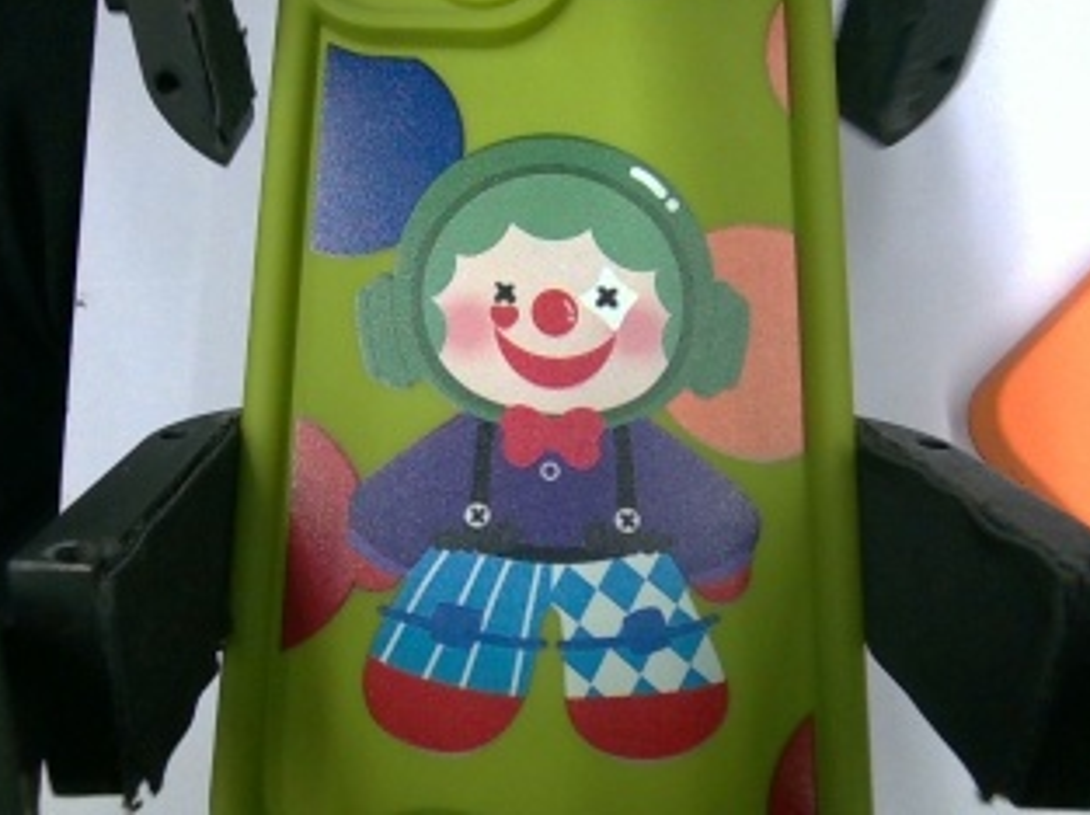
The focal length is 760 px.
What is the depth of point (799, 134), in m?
0.086
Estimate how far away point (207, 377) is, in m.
0.177
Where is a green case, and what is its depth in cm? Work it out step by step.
Location: (548, 597)
Edges: (245, 397), (847, 397)
Span in pixels = 847 - 245 = 602 px
Actual span ≈ 6.5 cm
Distance = focal length * actual span / span in pixels = 760 * 6.5 / 602 = 8.2 cm
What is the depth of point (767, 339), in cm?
8.3
